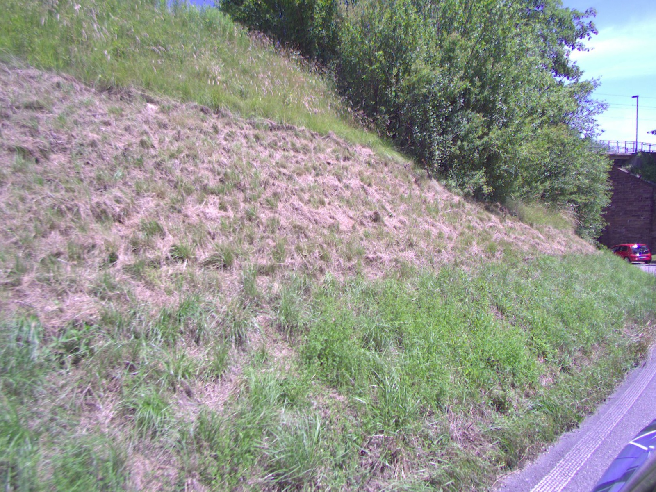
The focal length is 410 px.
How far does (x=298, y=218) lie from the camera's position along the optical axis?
4781 millimetres

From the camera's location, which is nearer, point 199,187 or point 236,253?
point 236,253

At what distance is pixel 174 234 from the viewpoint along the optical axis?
11.7 ft

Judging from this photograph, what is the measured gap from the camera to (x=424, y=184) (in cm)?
833

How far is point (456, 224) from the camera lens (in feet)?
23.1

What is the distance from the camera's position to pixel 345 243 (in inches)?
181

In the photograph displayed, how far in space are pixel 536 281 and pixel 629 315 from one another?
1.83m

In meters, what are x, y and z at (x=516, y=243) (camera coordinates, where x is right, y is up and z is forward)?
(3.40, 0.04, 7.46)

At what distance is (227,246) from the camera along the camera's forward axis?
142 inches

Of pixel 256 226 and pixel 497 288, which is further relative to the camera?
pixel 497 288

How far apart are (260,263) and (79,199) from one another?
5.31 feet

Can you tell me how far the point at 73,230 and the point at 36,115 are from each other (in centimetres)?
199

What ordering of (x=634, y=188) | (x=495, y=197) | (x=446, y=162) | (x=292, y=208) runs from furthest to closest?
(x=634, y=188), (x=495, y=197), (x=446, y=162), (x=292, y=208)

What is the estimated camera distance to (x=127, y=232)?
132 inches

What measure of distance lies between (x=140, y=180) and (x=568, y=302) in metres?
5.65

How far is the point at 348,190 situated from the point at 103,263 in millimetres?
4012

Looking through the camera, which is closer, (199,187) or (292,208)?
(199,187)

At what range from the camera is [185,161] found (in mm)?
4813

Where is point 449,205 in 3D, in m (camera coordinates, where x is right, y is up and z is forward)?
(2.35, 0.75, 7.96)

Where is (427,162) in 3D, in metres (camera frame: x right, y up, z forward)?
(2.24, 1.81, 9.24)

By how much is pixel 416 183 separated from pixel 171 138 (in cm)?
506

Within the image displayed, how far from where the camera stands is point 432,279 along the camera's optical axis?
4.65 m

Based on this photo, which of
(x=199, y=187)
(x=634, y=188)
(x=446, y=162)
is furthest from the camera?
(x=634, y=188)
